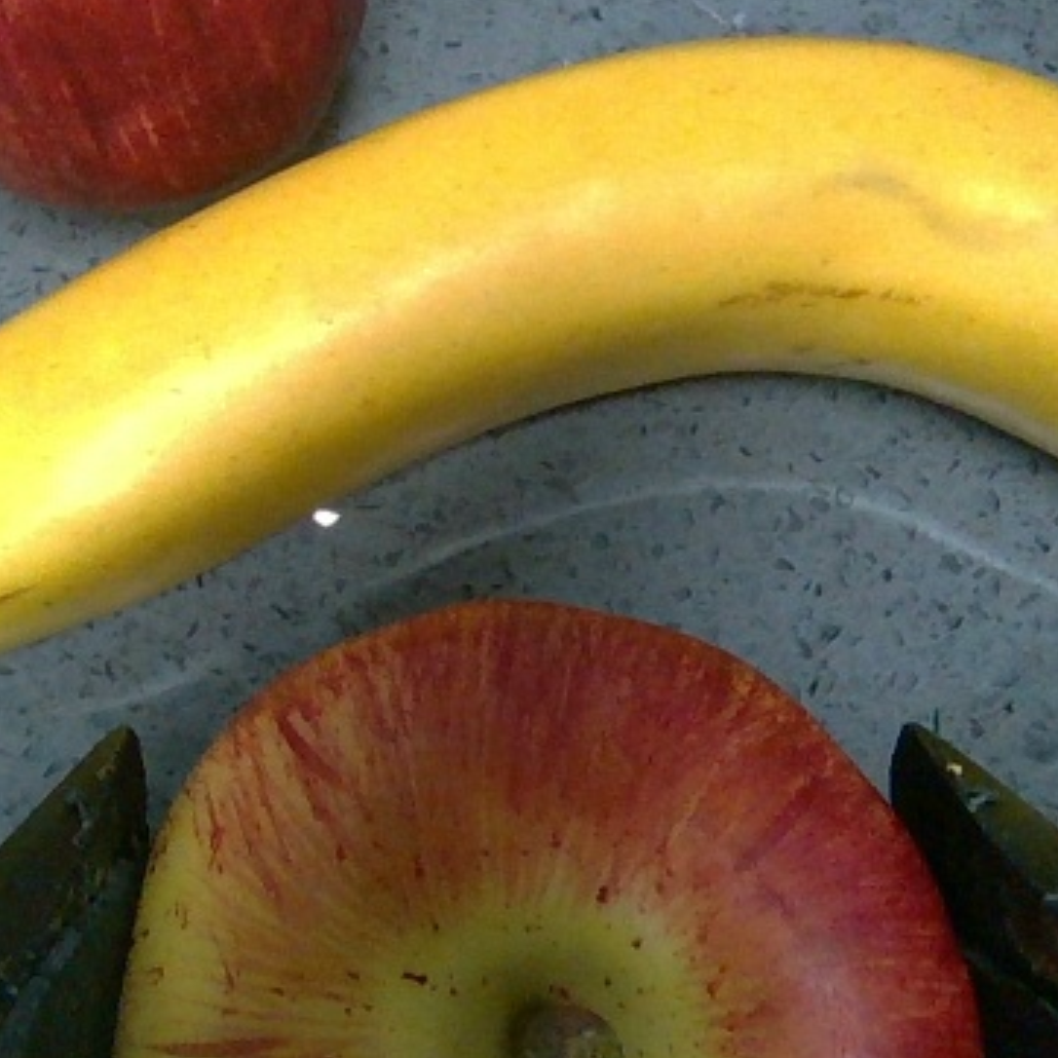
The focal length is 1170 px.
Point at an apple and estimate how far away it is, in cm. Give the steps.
Position in the image: (553, 927)
Opposite edges: (147, 894), (936, 894)
Apparent size = 936 - 147 = 789 px
True size ~ 5.4 cm
Depth = focal length * true size / apparent size = 1170 * 5.4 / 789 = 8.0 cm
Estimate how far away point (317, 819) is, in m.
0.079
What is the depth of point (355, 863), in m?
0.078
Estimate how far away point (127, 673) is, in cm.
15.1
